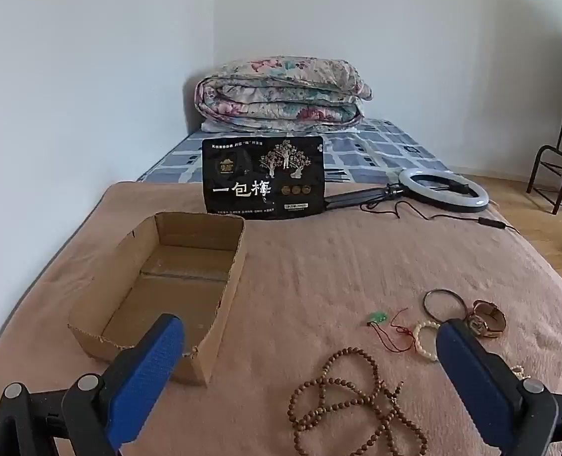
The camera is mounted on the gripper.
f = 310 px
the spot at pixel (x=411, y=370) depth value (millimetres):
296
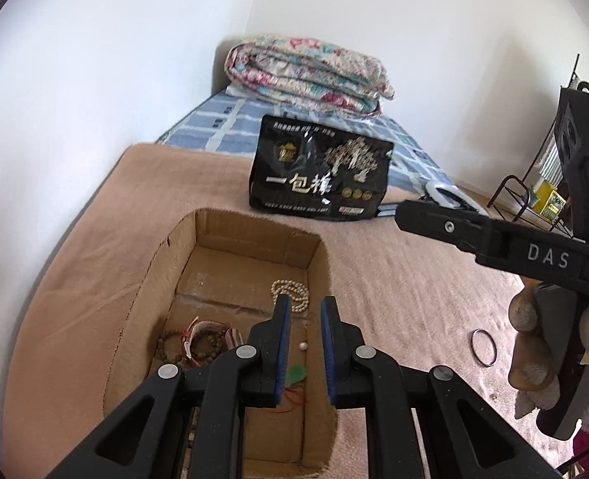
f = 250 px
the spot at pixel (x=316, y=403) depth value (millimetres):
190
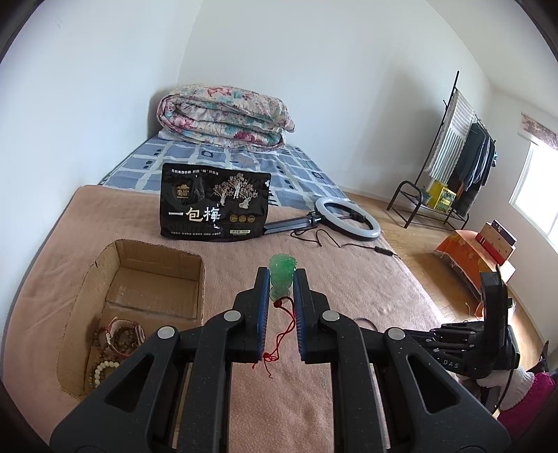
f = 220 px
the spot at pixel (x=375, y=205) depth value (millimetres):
2031
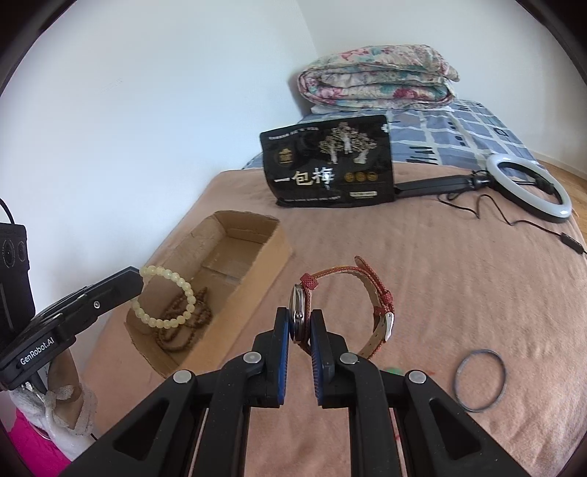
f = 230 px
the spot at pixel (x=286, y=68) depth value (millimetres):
819
